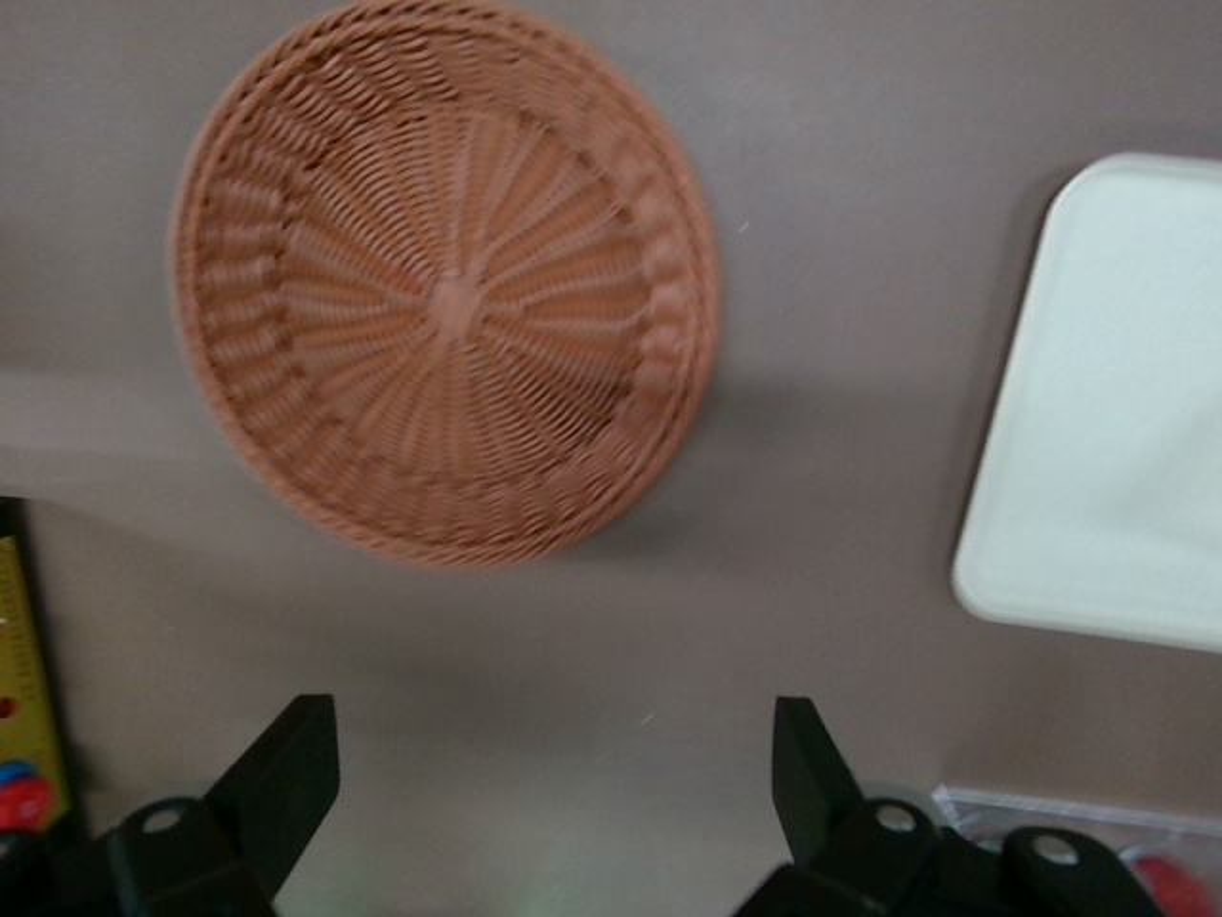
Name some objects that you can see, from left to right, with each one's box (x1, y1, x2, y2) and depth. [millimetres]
- round wicker basket: [172, 0, 718, 565], 426 mm
- clear plastic container: [932, 785, 1222, 917], 502 mm
- white plastic tray: [953, 155, 1222, 651], 438 mm

